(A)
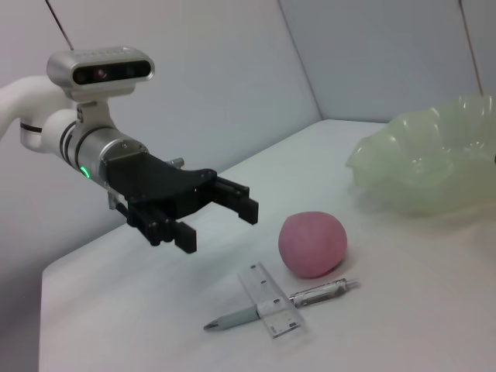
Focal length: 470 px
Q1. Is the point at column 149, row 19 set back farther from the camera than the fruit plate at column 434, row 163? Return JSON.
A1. {"value": true}

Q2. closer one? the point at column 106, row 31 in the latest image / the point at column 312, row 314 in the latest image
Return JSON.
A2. {"value": "point at column 312, row 314 in the latest image"}

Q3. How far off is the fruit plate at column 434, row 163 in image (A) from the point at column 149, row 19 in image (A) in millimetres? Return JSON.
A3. {"value_mm": 526}

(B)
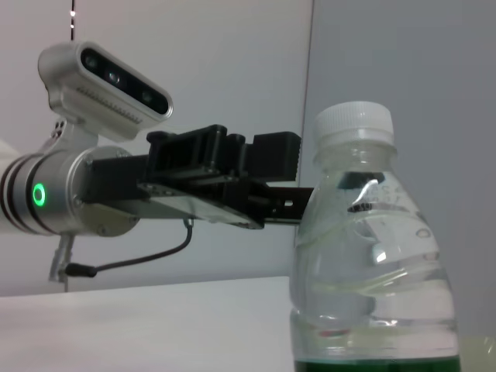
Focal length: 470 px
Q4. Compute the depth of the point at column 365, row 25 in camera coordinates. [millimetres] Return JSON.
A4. {"value_mm": 679}

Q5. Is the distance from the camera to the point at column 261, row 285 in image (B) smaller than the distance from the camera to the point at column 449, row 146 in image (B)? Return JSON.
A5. {"value": false}

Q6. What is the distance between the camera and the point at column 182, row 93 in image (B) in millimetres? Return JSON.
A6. {"value_mm": 716}

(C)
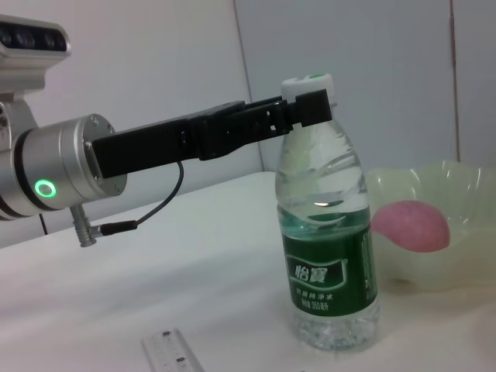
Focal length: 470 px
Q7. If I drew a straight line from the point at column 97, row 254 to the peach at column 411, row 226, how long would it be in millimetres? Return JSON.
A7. {"value_mm": 371}

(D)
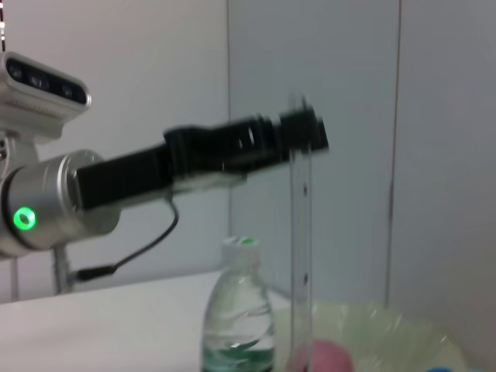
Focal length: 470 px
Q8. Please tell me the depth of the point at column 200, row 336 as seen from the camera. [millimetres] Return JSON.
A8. {"value_mm": 622}

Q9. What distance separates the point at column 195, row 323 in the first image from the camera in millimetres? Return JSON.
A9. {"value_mm": 463}

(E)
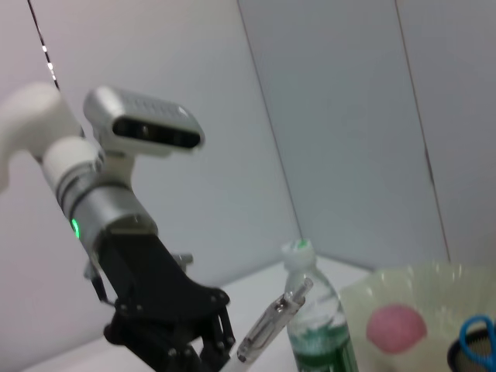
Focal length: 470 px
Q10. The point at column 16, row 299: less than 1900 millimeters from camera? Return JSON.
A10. {"value": true}

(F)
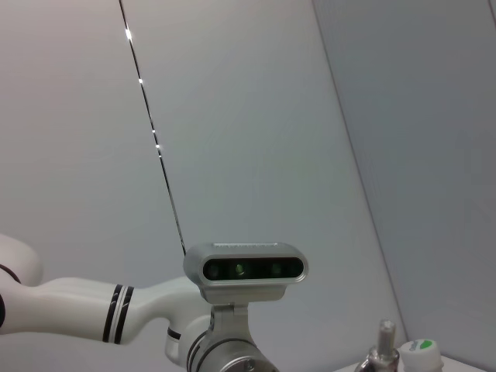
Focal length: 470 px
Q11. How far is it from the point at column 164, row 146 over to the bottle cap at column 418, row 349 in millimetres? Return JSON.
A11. {"value_mm": 582}

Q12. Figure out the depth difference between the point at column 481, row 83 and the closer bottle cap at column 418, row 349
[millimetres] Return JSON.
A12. {"value_mm": 212}

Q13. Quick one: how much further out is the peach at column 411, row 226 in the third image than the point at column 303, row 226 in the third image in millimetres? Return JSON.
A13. {"value_mm": 84}

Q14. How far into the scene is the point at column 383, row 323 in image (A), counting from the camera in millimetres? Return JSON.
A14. {"value_mm": 363}

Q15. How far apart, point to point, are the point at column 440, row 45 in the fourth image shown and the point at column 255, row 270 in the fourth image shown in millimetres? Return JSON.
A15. {"value_mm": 328}

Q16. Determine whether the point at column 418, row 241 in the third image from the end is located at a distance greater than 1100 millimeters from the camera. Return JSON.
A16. {"value": false}

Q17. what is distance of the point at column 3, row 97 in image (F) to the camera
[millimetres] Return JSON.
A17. {"value_mm": 783}

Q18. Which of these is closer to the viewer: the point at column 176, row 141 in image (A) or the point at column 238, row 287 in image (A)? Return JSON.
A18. {"value": "point at column 238, row 287 in image (A)"}

